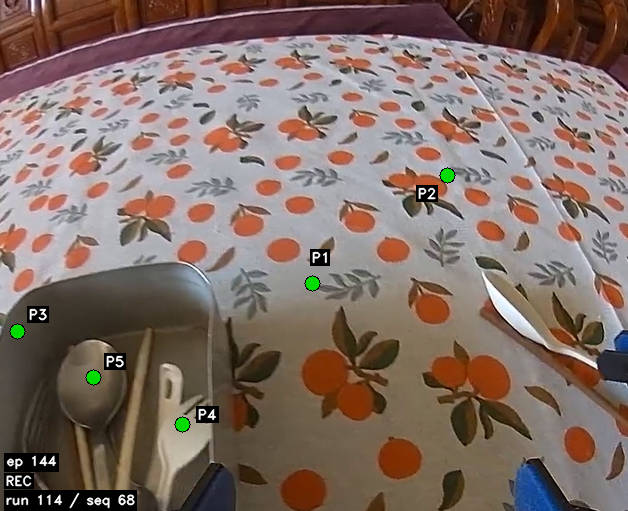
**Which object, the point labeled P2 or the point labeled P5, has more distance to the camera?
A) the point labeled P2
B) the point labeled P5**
A) the point labeled P2

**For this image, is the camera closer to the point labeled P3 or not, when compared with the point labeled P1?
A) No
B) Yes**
B) Yes

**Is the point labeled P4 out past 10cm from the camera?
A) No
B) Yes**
B) Yes

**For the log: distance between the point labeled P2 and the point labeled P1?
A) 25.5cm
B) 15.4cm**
B) 15.4cm

